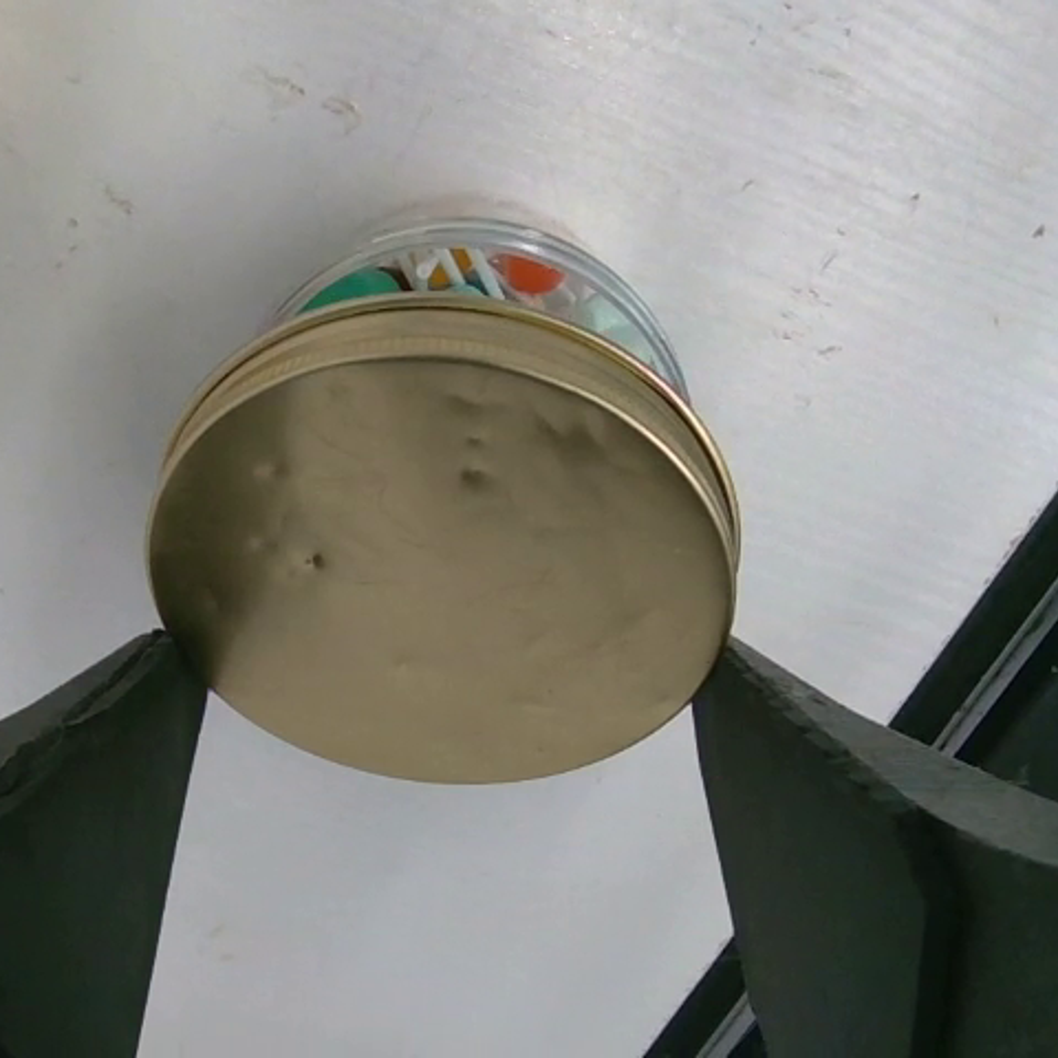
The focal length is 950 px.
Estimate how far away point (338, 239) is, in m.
0.204
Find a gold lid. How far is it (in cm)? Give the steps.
Position in the image: (441, 534)
Edge pixels: (156, 511), (733, 566)
Apparent size = sqrt((733 - 156)^2 + (566 - 511)^2) = 580 px
Physical size ≈ 7.4 cm
Distance = focal length * physical size / apparent size = 950 * 7.4 / 580 = 12.1 cm
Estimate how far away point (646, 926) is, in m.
0.291
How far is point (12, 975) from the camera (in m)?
0.083
